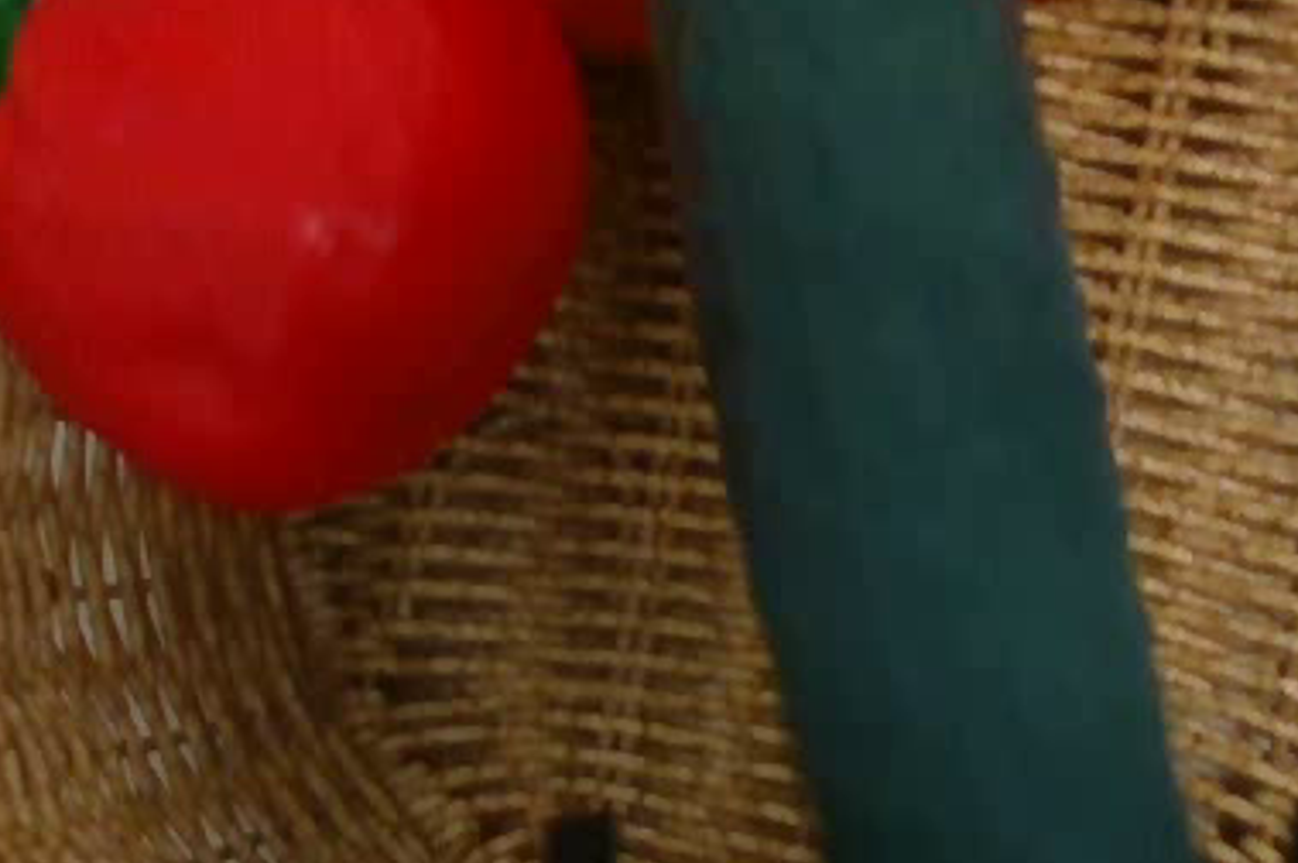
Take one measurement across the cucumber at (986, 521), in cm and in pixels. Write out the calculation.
Real size ~ 3.4 cm
Edge pixels: (752, 578), (1119, 490)
Size in the image = sqrt((1119 - 752)**2 + (578 - 490)**2) = 377 px
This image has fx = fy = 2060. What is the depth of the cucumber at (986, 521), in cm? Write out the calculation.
Depth = focal length * real size / size in the image = 2060 * 3.4 / 377 = 18.6 cm
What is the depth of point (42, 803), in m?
0.26
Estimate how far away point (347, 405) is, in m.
0.24
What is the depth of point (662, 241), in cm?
29.6
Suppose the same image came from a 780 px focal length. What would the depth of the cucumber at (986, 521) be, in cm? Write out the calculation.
Depth = focal length * real size / size in the image = 780 * 3.4 / 377 = 7.0 cm
